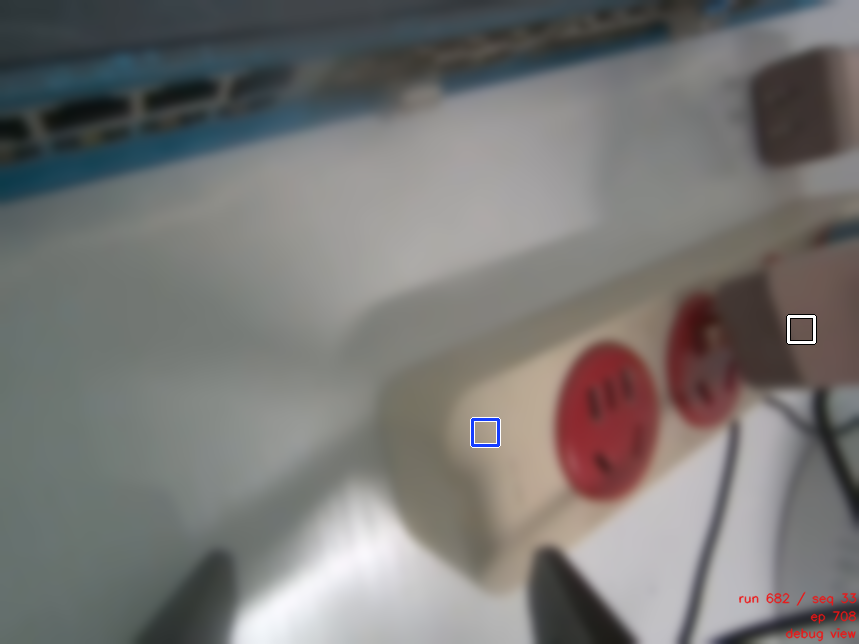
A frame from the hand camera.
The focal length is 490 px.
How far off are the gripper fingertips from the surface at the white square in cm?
Estimated at 10.6 centimetres.
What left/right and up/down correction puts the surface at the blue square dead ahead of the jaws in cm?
Approximately 2.3 centimetres right and 1.6 centimetres up.
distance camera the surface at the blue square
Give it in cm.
The depth is 10.5 centimetres.
